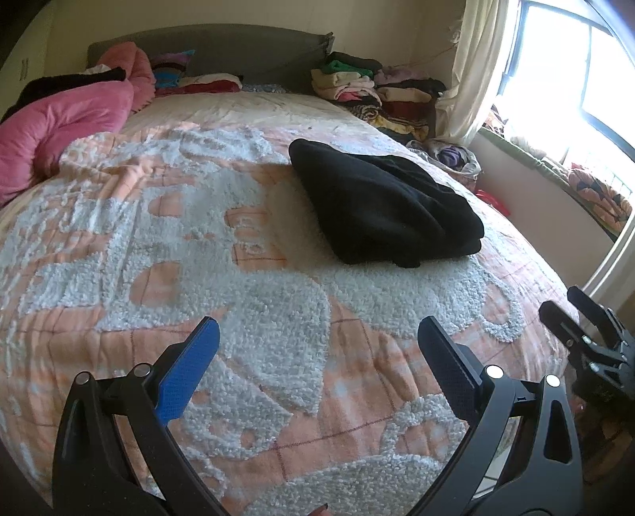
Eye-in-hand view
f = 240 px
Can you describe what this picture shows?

A folded black garment lies on a bed with a pink and white patterned cover, with piles of folded clothes behind it, a bright window on the right and black gripper jaws in the foreground.

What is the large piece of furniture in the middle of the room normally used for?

It is used for sleeping and resting.

Could you estimate how far the bed located at <119, 222> is from the camera in m?

That's 0.198 m.

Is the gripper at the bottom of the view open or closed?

It is open.

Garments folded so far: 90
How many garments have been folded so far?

90 garments

